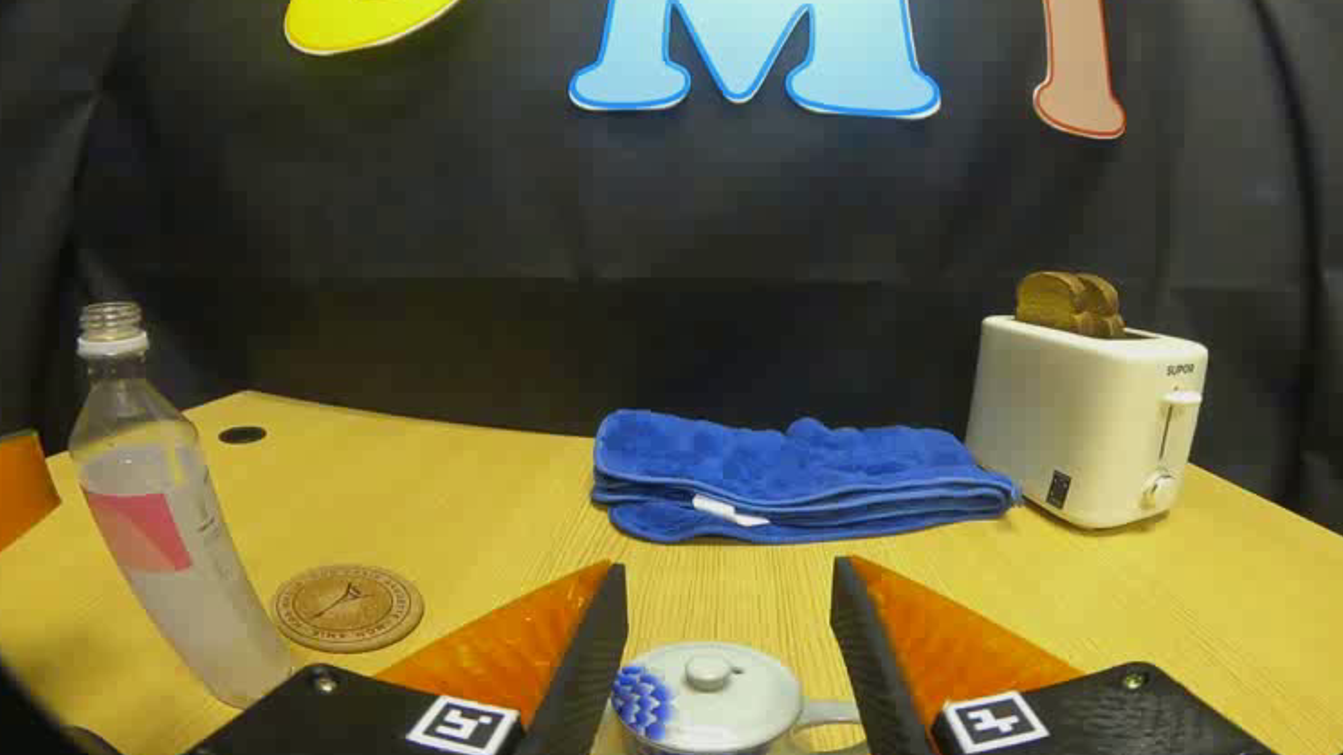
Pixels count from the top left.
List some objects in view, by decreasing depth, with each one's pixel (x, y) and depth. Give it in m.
blue folded towel: [662, 478], 0.408 m
white toaster: [1095, 433], 0.350 m
round wooden coaster: [343, 608], 0.218 m

